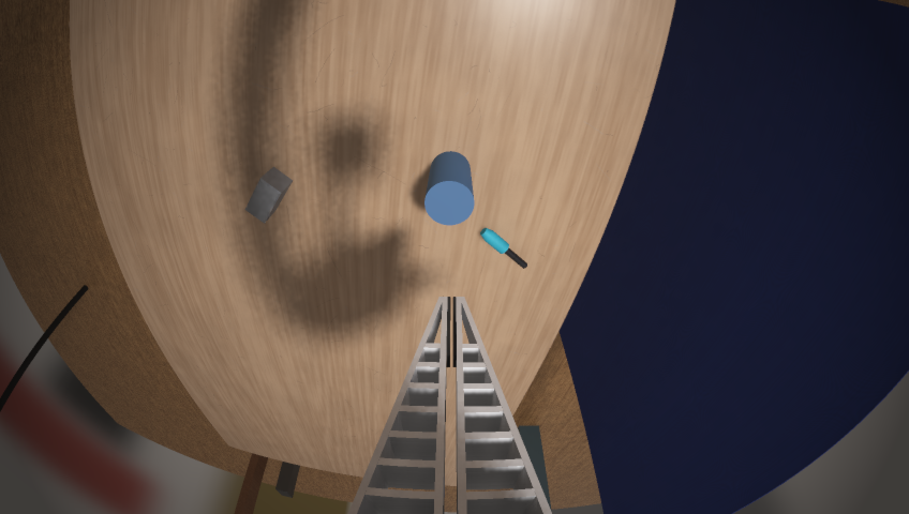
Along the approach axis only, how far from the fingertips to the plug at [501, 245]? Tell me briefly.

It's 6.0 inches.

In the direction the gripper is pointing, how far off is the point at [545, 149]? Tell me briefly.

Roughly 6.4 inches.

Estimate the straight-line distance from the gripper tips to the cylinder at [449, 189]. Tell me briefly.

Distance is 3.9 inches.

